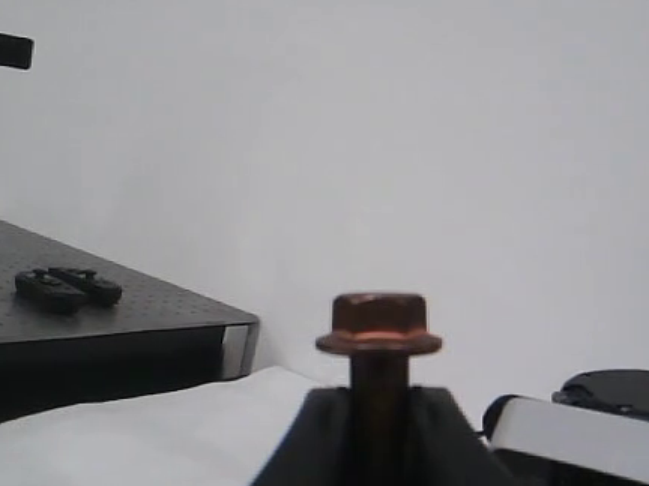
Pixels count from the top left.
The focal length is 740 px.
The estimated distance from the copper bolt at (x=380, y=324) to pixel (x=2, y=15) is 129.9 cm.
Judging by eye, the copper bolt at (x=380, y=324) is 11.1 cm from the camera.
Pixel (x=199, y=300) and pixel (x=39, y=287) sit about 23.1 cm from each other.
